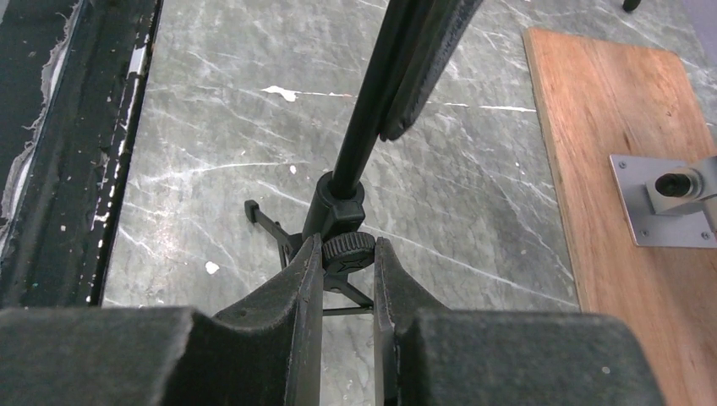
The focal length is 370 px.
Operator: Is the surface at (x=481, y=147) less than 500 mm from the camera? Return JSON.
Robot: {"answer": true}
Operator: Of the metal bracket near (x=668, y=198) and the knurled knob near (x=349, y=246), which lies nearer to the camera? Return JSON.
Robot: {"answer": "knurled knob"}
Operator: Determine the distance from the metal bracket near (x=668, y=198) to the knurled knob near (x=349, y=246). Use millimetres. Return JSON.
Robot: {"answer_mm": 371}
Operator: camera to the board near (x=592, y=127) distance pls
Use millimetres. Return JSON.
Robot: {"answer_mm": 402}
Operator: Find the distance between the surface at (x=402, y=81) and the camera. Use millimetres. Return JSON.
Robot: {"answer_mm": 100}
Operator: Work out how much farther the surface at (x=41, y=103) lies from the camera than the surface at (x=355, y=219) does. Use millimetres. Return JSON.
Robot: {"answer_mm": 169}
